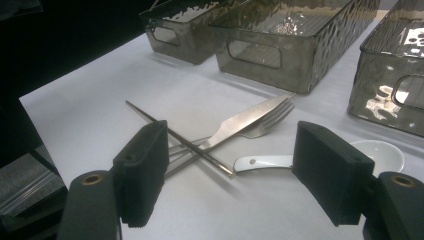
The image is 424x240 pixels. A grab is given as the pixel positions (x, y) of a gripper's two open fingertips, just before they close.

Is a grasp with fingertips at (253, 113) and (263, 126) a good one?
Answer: No

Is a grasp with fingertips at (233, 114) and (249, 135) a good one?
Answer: Yes

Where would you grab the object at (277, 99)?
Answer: [[243, 105], [269, 139]]

